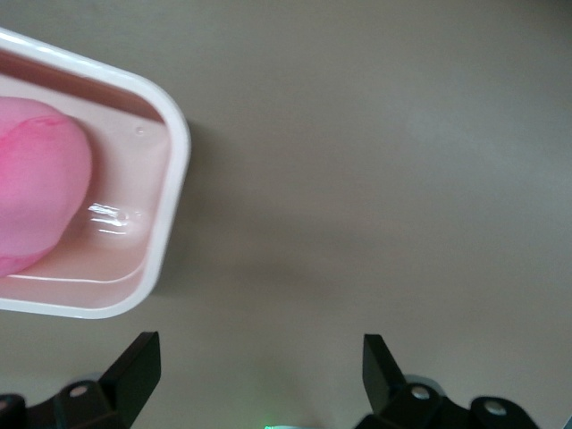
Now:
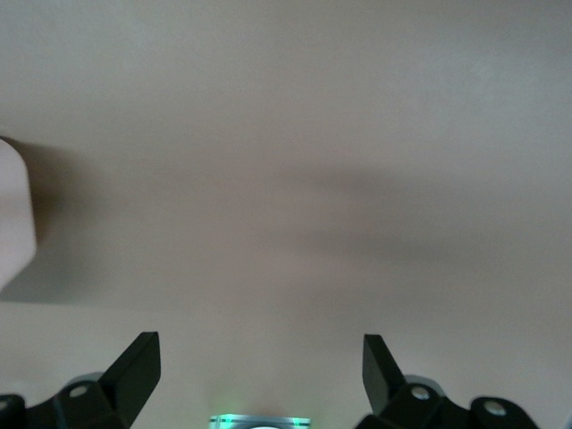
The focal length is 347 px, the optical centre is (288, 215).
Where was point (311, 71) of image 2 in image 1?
[450, 99]
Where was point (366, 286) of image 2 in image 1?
[440, 300]
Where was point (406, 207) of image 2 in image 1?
[488, 232]
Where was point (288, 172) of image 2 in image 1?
[407, 185]
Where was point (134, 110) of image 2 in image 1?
[292, 102]
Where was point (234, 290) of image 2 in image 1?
[329, 293]
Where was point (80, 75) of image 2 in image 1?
[253, 58]
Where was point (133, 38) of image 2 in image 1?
[313, 35]
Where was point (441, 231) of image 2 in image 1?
[508, 256]
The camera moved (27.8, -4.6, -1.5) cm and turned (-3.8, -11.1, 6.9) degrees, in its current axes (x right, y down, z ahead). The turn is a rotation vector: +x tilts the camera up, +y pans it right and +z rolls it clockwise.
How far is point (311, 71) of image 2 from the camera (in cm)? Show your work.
Match in image 1: (450, 99)
Lens distortion: small
Corrected for the turn = (450, 99) rotated by (3.8, 11.1, -6.9) degrees = (528, 31)
Parallax in x = 528 − 311 = 217 px
Pixels from centre = 528 − 288 = 240 px
Depth = (focal length × move right − pixels from centre × move ahead) / parallax = (347 × 27.8 − 240 × (-1.5)) / 217 = (9646.6 − (-360)) / 217 = 10006.6 / 217 = 46.1 cm
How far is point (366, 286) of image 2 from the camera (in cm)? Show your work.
Match in image 1: (440, 300)
Lens distortion: small
Corrected for the turn = (440, 300) rotated by (3.8, 11.1, -6.9) degrees = (535, 259)
Parallax in x = 535 − 366 = 169 px
Pixels from centre = 535 − 288 = 247 px
Depth = (focal length × move right − pixels from centre × move ahead) / parallax = (347 × 27.8 − 247 × (-1.5)) / 169 = (9646.6 − (-370.5)) / 169 = 10017.1 / 169 = 59.3 cm
